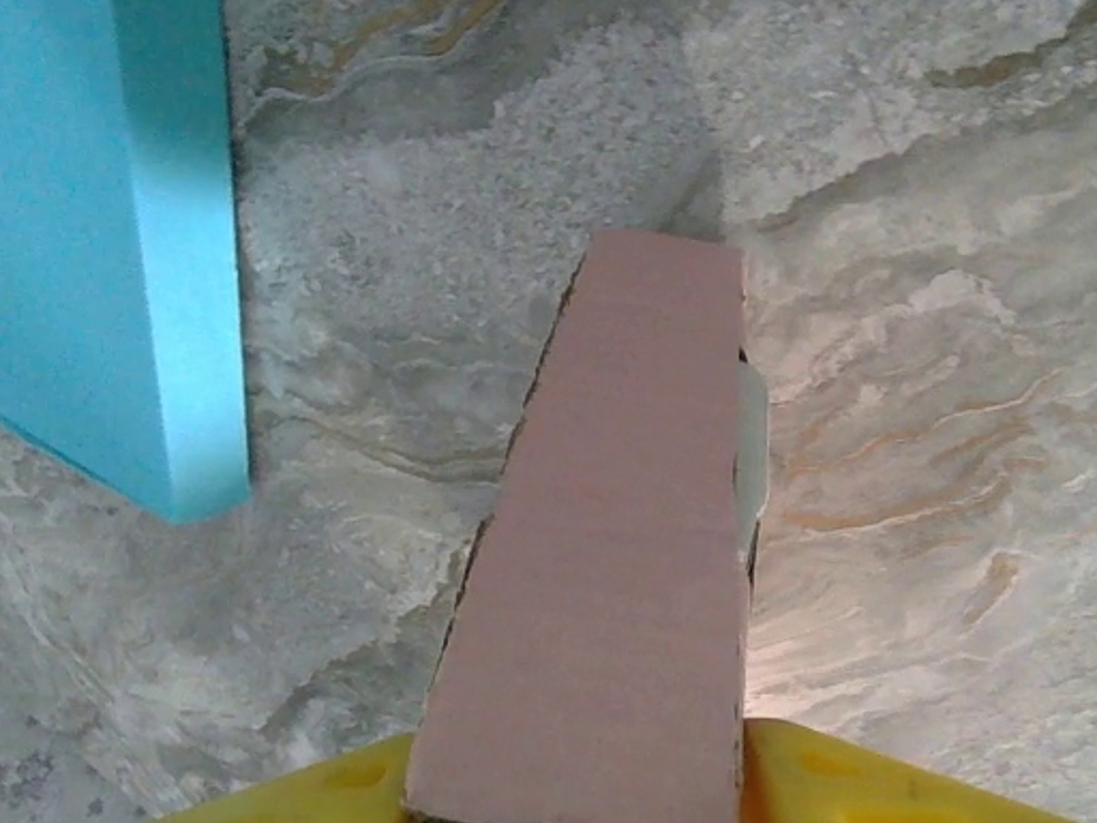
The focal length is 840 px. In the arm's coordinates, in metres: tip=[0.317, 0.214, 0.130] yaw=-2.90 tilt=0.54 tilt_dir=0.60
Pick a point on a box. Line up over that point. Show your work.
Box: pixel (573, 785)
Going straight down, the gripper lands at: (857, 335)
Error right in the picture: about 0.005 m (measured parallel to the ground, though from here the point appears left of the landing spot)
Error up in the picture: about 0.017 m (measured parallel to the ground, though from here the point appears below the landing spot)
Picture right, in the arm's axes = (cos(yaw), sin(yaw)) = (cos(-2.90), sin(-2.90)) = (-0.971, -0.239)
Picture up, in the arm's axes = (-sin(yaw), cos(yaw)) = (0.239, -0.971)
Move = error right * picture right + error up * picture up = 0.005 * (-0.971, -0.239) + 0.017 * (0.239, -0.971) = (-0.001, -0.018) m
Goal = tip + move = (0.317, 0.214) + (-0.001, -0.018) = (0.316, 0.196) m
Length of the move = sqrt((-0.001)^2 + (-0.018)^2) = 0.018 m
Lined up before moving (within 0.02 m)? 0.018 < 0.02, so yes
